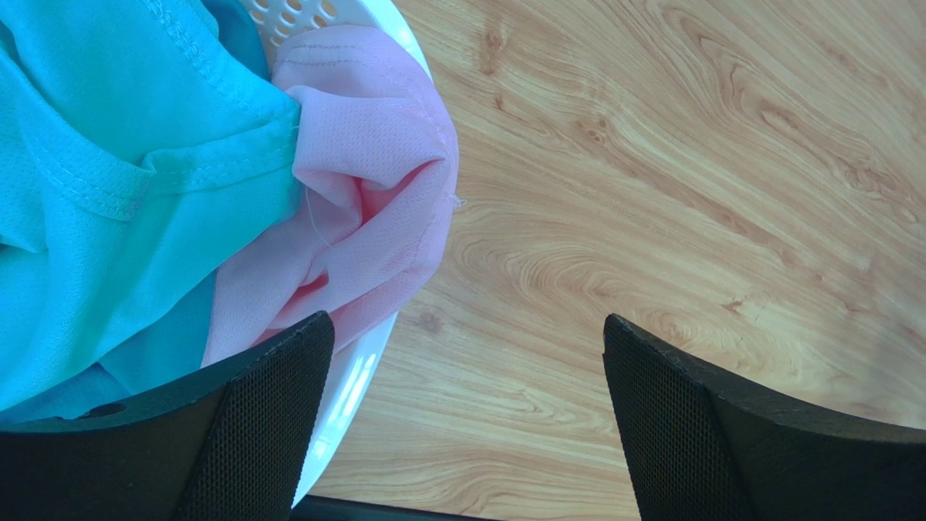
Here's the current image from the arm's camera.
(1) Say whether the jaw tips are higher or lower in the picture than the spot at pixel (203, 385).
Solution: higher
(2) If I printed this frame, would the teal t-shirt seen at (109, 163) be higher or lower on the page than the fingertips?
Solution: higher
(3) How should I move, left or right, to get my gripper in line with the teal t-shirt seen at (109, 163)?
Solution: left
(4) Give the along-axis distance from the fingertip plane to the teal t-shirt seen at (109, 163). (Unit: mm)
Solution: 7 millimeters
